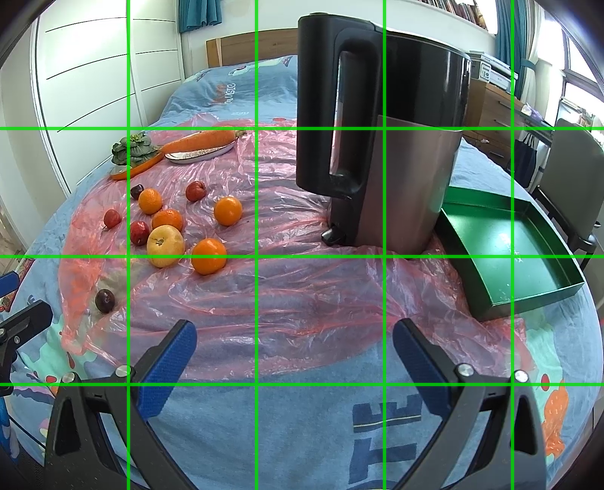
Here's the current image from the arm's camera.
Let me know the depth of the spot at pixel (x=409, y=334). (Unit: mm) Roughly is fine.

89 millimeters.

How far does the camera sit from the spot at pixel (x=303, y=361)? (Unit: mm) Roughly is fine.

173 millimeters.

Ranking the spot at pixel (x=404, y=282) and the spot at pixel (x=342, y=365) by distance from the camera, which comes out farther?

The spot at pixel (x=404, y=282).

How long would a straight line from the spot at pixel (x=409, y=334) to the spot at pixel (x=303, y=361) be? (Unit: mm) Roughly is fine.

107 millimeters.

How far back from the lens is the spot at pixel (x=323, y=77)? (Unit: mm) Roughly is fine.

116 millimeters.

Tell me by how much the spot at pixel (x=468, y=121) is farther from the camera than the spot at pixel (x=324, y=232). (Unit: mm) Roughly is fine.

903 millimeters.

